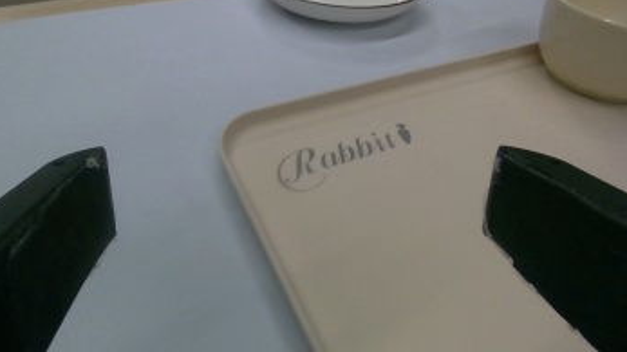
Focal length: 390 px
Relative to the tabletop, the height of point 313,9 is 0.023 m.
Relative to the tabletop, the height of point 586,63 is 0.033 m.
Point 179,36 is 0.000 m above the tabletop.
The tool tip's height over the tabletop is 0.097 m.
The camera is 0.177 m above the tabletop.
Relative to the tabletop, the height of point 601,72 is 0.030 m.
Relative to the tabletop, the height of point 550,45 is 0.032 m.
